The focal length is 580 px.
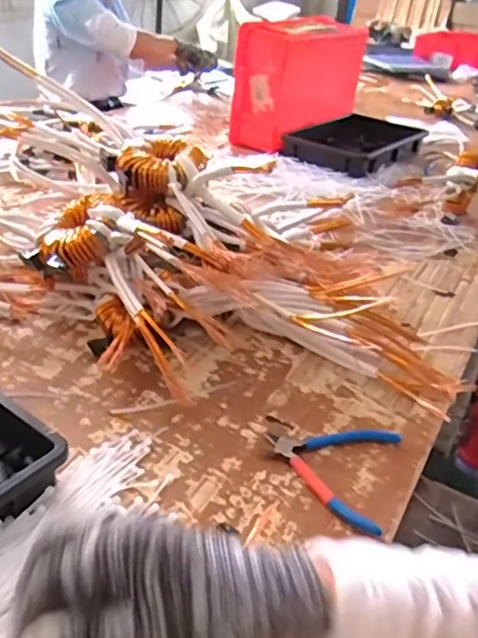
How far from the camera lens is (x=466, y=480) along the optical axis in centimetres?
167.3

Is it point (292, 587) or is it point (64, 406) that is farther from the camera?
point (64, 406)

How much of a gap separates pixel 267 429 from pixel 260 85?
104.1cm

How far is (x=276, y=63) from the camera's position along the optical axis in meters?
1.370

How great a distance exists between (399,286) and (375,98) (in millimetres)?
1446

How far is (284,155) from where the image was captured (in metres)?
1.431

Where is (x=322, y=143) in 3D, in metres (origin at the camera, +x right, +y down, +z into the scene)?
(0.213, -0.444, 1.453)

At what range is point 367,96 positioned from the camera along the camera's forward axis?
84.39 inches

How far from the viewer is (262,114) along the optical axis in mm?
1441

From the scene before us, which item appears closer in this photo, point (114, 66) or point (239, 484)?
point (239, 484)

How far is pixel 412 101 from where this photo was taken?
2101 millimetres

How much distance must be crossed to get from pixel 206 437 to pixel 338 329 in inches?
8.54

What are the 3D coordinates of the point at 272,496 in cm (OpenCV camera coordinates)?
(3.3, 17.4, 57.4)

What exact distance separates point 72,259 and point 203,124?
3.729ft

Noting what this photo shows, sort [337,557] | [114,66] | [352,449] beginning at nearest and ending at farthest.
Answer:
[337,557], [352,449], [114,66]

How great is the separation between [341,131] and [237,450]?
3.938 ft

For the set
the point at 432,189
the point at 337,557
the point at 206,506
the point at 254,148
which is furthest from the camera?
the point at 254,148

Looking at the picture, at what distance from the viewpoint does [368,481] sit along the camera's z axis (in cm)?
59.3

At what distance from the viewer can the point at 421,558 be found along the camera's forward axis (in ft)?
1.032

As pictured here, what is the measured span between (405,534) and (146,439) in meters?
0.845

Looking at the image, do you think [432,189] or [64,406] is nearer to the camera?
[64,406]

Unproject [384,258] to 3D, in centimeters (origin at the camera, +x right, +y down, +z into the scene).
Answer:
(25.6, -10.6, 101.5)

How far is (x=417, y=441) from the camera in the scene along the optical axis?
0.648 m
